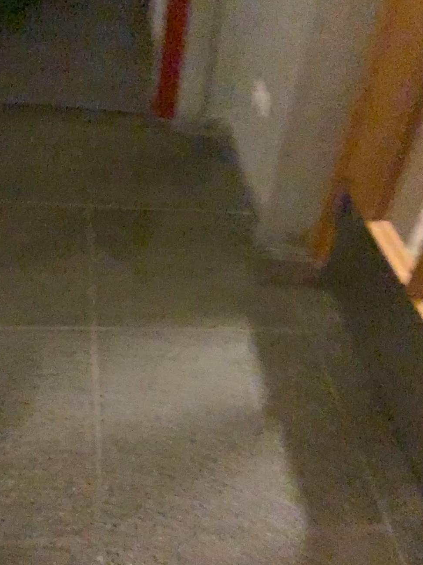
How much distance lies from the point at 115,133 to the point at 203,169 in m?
0.45

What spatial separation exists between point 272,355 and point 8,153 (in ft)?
4.68

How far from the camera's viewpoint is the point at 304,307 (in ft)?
7.53

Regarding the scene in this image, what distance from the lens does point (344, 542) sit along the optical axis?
1.61m

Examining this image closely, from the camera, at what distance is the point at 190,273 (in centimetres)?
234

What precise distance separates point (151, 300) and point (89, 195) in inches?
25.2

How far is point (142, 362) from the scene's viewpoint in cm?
197

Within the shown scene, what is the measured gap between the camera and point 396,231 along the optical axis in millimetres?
2471

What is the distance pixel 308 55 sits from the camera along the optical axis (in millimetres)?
2153

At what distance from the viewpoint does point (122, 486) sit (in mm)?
1622

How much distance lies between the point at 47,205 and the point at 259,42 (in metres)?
1.04

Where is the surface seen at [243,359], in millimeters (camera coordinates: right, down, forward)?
(92, 225, 2045)

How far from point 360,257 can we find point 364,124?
0.41 m

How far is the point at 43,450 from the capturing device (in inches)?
65.6

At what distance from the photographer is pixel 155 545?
1515 millimetres

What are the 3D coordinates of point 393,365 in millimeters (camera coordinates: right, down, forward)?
(496, 228, 1929)

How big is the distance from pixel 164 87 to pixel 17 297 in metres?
1.46

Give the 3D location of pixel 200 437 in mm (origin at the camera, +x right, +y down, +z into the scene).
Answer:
(-28, 398, 1782)
